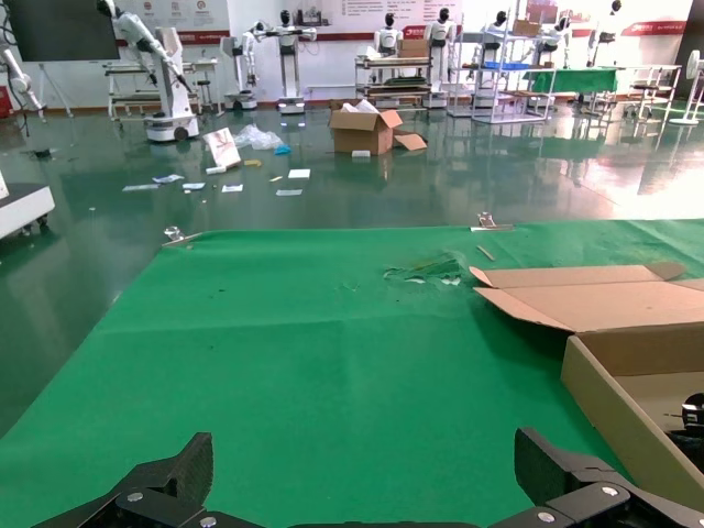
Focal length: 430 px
Operator: Roughly how far is the point at (278, 78) from the point at (615, 329) in the actual scene? Answer in metres.
Robot: Around 5.79 metres.
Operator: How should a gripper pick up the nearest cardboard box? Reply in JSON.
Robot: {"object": "open cardboard box", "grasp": "pinch a side wall at the rim", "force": "gentle", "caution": "avoid pulling on the loose flaps and keep it level so the black item inside stays put"}
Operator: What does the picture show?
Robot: A green-covered table with an open cardboard box on it, in a room with a shiny green floor, scattered litter and several white robots in the background.
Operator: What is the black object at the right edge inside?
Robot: An open cardboard box
Operator: Can you tell how far the point at (615, 329) is from the camera? Answer in metres.
Robot: Around 0.40 metres.
Operator: Camera-to-point at (563, 318) range? Answer in metres.
Robot: Around 0.47 metres.
